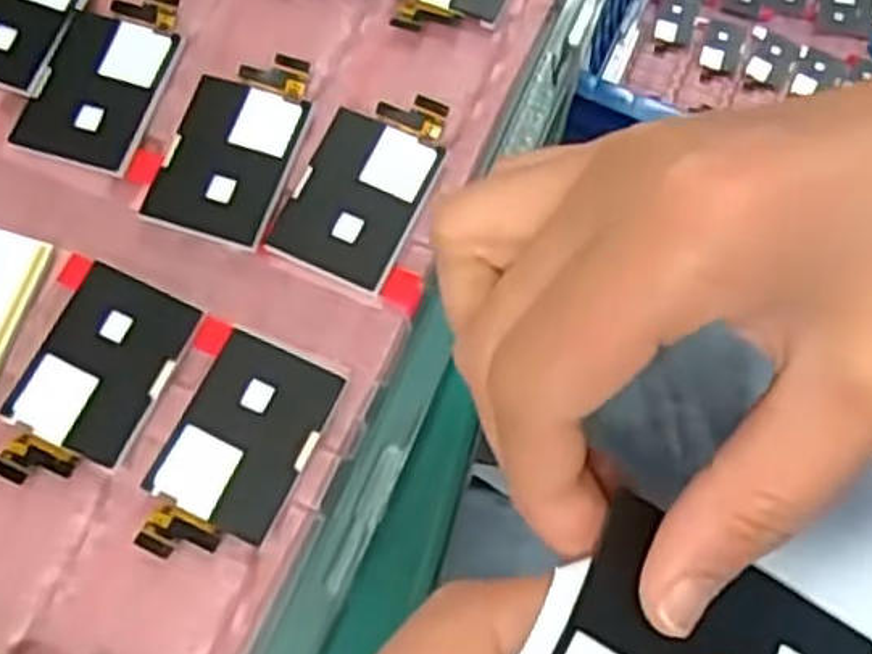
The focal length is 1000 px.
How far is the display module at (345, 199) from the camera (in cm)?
28.4
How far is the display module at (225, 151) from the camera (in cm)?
28.9
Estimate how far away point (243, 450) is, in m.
0.255
